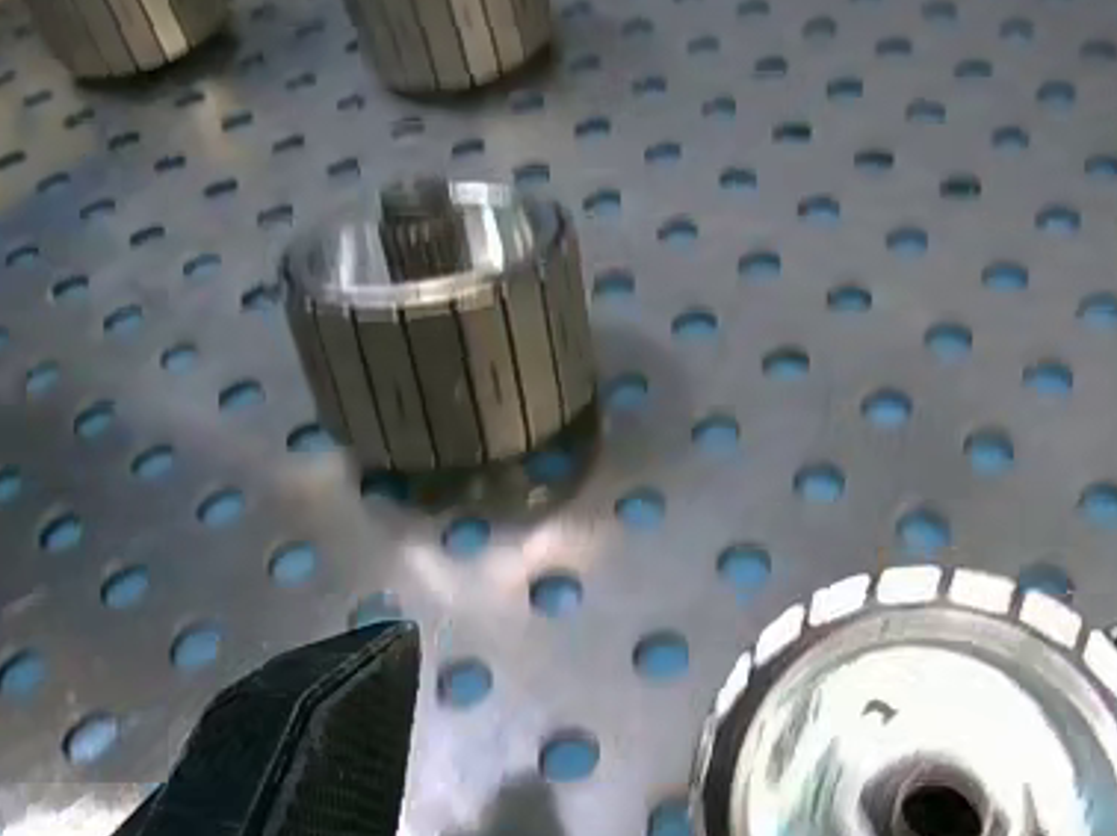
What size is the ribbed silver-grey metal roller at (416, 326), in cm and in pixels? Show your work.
Physical span ≈ 3.5 cm
Edge pixels: (297, 344), (584, 303)
Span in the image = √((584 − 297)² + (344 − 303)²) = 290 px
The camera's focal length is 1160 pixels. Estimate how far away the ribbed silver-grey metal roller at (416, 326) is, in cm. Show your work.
Distance from the camera = focal length × physical span ÷ span in the image = 1160 × 3.5 ÷ 290 = 14.0 cm
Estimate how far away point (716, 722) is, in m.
0.098
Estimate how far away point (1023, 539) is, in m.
0.133
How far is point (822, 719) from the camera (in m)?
0.096
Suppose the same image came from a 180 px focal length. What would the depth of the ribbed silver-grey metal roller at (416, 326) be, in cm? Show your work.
Distance from the camera = focal length × physical span ÷ span in the image = 180 × 3.5 ÷ 290 = 2.2 cm
